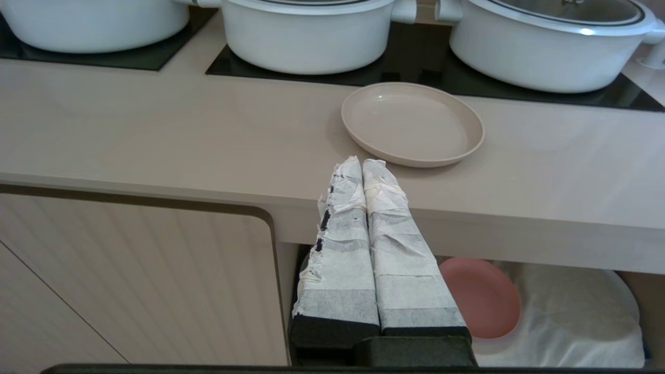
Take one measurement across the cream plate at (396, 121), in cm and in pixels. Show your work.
Real size ≈ 19.5 cm
Edges: (341, 110), (483, 140)
Apparent size = √((483 − 341)² + (140 − 110)²) = 145 px
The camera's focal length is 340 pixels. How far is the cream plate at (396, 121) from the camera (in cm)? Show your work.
Depth = focal length × real size / apparent size = 340 × 19.5 / 145 = 45.7 cm
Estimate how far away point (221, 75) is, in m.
0.58
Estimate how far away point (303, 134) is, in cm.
47.0
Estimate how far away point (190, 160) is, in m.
0.42
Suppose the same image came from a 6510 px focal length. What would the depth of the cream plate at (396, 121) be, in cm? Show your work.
Depth = focal length × real size / apparent size = 6510 × 19.5 / 145 = 875.5 cm
